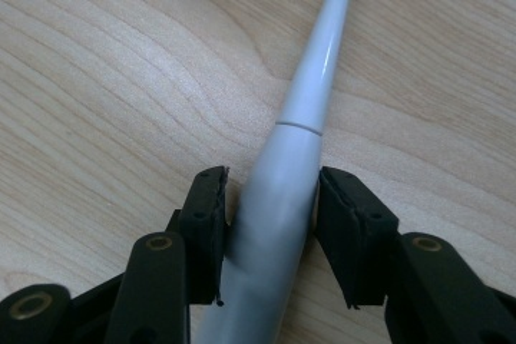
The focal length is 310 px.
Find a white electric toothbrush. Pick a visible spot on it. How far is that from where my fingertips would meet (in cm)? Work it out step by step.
Where the fingertips would meet: at (270, 190), depth: about 11.2 cm
White electric toothbrush: at (284, 194), depth: about 8.3 cm
Ahead = object depth - fingertip depth = 8.3 - 11.2 = -2.9 cm
Right of the fingertips: about 0.1 cm
Down from the fingertips: about -0.1 cm
Straight-line distance = sqrt(ahead^2 + right^2 + down^2) = sqrt((-2.9)^2 + 0.1^2 + (-0.1)^2) = 2.9 cm
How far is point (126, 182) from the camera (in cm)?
11.8
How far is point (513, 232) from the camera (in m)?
0.11
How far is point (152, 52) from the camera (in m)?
0.12
